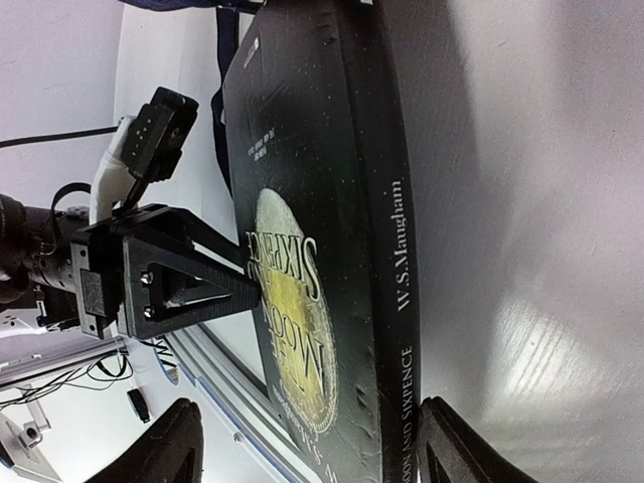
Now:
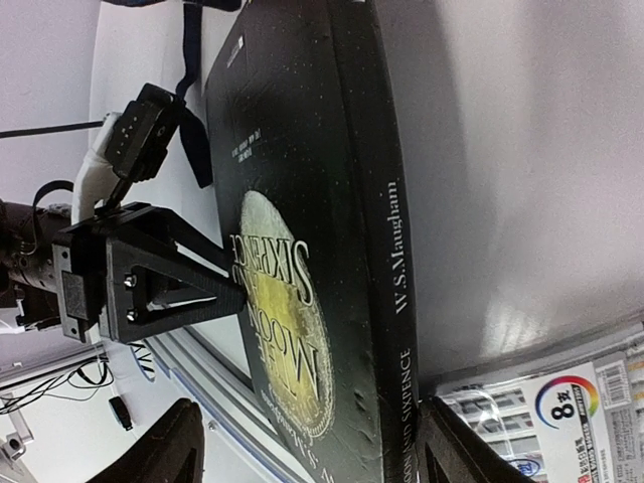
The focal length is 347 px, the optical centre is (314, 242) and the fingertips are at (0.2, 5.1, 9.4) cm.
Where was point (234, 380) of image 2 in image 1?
[244, 380]
